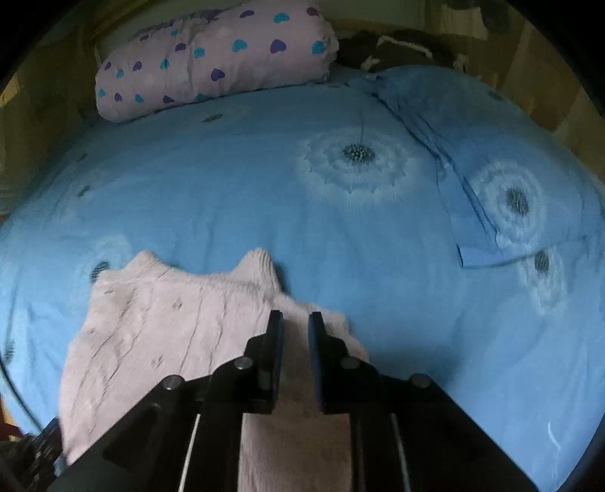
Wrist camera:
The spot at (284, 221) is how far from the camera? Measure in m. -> About 0.240 metres.
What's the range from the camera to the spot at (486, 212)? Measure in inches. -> About 8.1 inches.
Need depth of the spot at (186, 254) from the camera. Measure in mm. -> About 223 millimetres.
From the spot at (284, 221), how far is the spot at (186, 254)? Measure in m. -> About 0.108 metres.
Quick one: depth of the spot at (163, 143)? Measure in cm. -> About 40.3 centimetres.
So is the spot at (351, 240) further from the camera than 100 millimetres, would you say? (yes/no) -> Yes.
